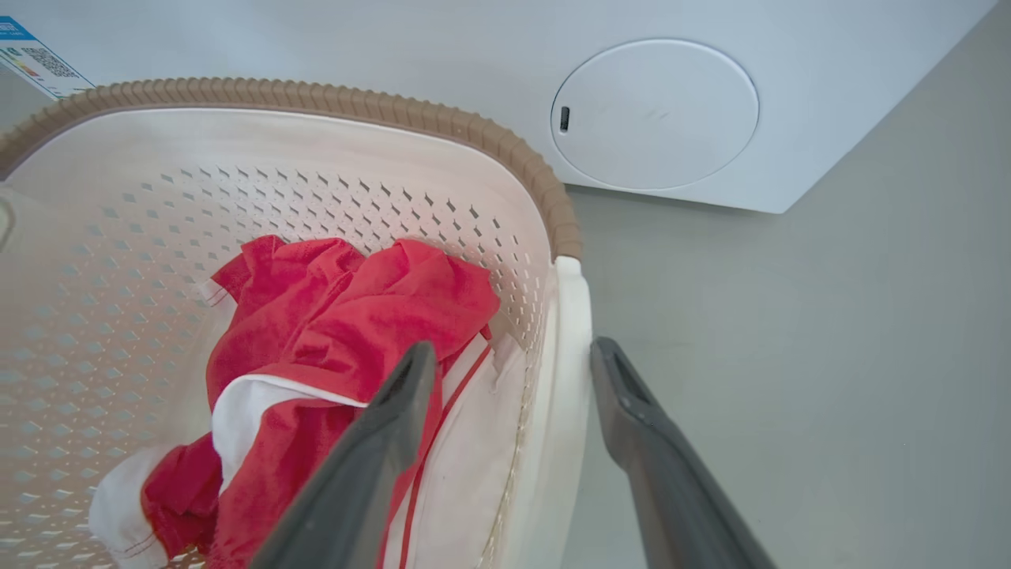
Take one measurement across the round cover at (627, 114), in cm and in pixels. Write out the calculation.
Real size ≈ 10.0 cm
Edge pixels: (553, 114), (758, 114)
Size in pixels = 758 - 553 = 205 px
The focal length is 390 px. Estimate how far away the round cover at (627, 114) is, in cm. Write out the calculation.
Distance from the camera = focal length * real size / size in pixels = 390 * 10.0 / 205 = 19.0 cm
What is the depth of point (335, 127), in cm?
16.7
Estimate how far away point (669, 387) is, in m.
0.24
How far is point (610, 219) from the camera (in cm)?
28.1
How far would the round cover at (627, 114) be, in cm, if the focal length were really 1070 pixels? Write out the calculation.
Distance from the camera = focal length * real size / size in pixels = 1070 * 10.0 / 205 = 52.2 cm
